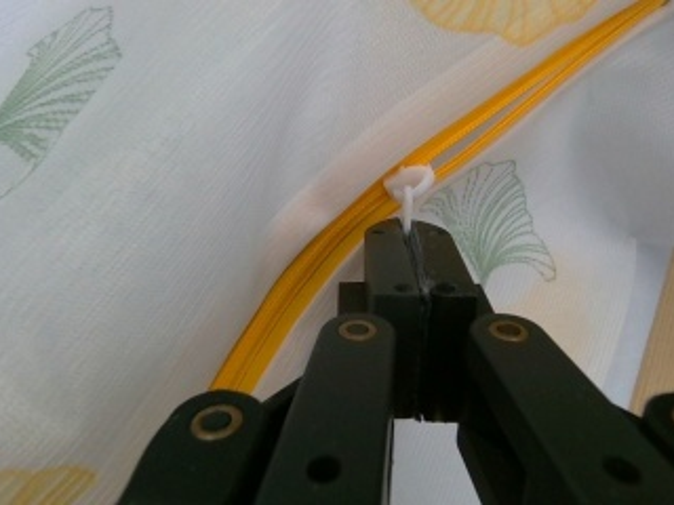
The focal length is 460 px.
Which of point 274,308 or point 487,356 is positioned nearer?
point 487,356

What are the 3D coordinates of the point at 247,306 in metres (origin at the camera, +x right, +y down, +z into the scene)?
(-0.019, 0.012, 0.101)

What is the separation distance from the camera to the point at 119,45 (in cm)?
11.4

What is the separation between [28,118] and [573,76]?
179 millimetres

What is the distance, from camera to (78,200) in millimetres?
105

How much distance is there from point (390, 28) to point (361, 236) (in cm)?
6.1

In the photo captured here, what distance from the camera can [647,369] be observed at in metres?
0.173

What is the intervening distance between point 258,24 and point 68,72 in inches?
1.91

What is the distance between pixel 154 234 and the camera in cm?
10.3

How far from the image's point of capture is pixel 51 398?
0.329 feet

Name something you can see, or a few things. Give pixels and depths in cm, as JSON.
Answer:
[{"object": "zipper", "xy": [354, 226], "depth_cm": 11.5}]

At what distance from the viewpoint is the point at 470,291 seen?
80mm

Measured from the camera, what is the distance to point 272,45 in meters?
0.122

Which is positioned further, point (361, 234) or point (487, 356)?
point (361, 234)

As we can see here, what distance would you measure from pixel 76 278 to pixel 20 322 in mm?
14

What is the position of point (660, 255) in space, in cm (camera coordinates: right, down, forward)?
(13.4, 0.1, 18.1)

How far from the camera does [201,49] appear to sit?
0.395ft

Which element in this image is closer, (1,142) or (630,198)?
(1,142)
